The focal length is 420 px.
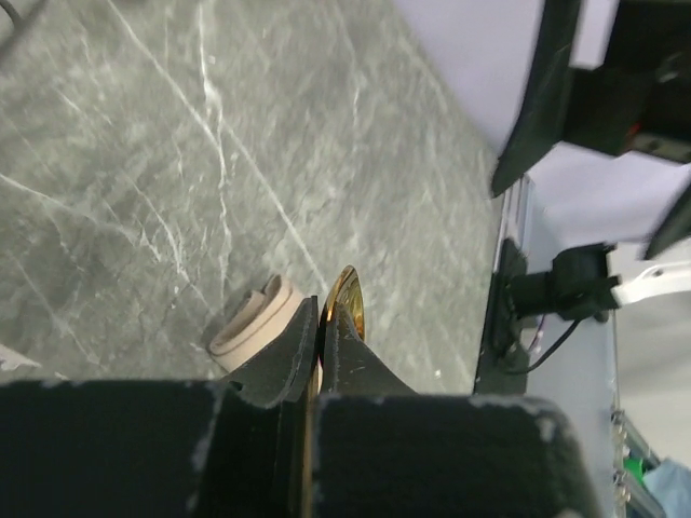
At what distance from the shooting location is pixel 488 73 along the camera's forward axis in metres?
0.67

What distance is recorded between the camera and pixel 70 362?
9.23 inches

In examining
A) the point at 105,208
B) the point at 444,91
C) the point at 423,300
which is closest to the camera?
the point at 105,208

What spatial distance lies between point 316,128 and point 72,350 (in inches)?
11.34

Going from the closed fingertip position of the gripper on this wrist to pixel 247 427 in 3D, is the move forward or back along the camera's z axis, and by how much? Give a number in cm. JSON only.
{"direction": "back", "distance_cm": 10.5}

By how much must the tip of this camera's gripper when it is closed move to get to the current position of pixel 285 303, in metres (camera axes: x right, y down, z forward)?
(-0.037, 0.013, 0.160)

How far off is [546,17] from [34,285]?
1.045 feet

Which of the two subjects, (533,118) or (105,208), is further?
(105,208)

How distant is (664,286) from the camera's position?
479 millimetres

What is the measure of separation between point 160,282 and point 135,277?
16 millimetres

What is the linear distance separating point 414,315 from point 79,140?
13.54 inches

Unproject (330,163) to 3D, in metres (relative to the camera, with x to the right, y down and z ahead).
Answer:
(-0.013, -0.098, 0.423)

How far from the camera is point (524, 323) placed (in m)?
0.65

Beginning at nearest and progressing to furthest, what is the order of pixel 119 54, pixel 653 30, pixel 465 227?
pixel 653 30 → pixel 119 54 → pixel 465 227

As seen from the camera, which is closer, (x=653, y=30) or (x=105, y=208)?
(x=653, y=30)

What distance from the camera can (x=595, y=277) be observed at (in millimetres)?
516

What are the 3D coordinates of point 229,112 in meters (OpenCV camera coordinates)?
(-0.095, -0.124, 0.349)

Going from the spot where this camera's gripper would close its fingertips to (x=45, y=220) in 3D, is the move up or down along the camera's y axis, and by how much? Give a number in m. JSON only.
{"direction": "up", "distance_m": 0.041}

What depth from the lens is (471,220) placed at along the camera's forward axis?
1.999 feet

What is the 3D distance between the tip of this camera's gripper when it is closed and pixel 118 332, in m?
0.17

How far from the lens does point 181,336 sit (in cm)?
28.2

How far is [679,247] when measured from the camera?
0.47m

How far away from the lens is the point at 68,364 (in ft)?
0.77

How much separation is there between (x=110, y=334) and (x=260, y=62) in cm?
27.2

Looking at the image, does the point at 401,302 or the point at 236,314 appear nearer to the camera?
the point at 236,314

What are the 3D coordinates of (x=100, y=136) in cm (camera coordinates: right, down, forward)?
(-15.8, -8.2, 27.2)

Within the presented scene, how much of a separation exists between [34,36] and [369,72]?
0.35m
